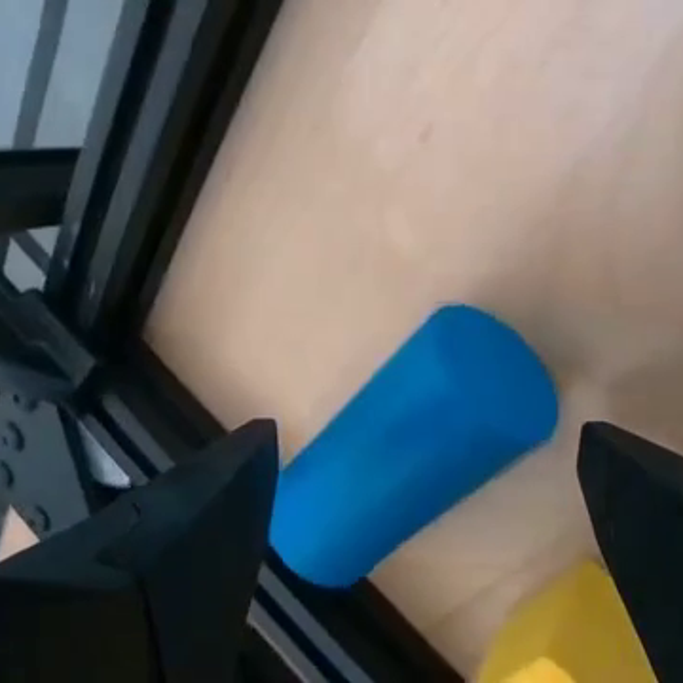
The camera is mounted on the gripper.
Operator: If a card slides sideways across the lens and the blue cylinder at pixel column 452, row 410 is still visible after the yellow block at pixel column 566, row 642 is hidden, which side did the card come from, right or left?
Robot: right
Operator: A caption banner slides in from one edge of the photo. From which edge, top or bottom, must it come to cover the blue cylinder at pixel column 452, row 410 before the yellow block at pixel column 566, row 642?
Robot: top
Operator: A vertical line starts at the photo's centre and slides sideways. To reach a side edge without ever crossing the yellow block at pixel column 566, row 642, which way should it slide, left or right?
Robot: left
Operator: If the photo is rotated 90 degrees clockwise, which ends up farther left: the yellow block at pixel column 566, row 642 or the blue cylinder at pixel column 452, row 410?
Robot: the yellow block
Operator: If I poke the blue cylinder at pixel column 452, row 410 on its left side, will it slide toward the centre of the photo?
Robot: no
